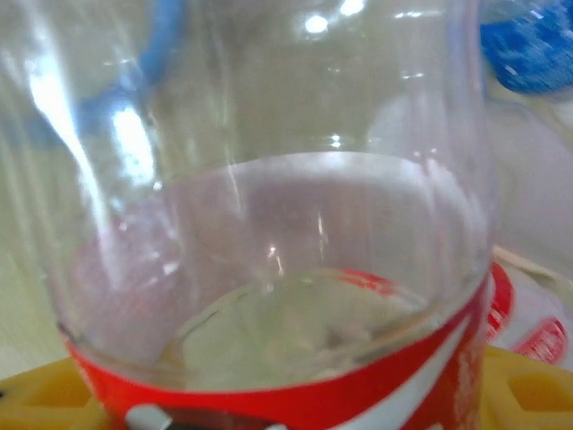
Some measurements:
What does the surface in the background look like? It is a pale, slightly yellowish-green surface, seen out of focus.
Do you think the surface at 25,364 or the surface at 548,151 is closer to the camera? The surface at 25,364
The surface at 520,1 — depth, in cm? Roughly 15.9 cm
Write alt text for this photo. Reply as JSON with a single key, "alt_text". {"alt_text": "Blurry close-up of a clear plastic container with a red and white label, between yellow gripper fingers"}
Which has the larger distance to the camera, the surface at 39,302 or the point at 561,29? The point at 561,29
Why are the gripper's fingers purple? They aren't purple; the gripper's fingers at the bottom edges of the photo are yellow.
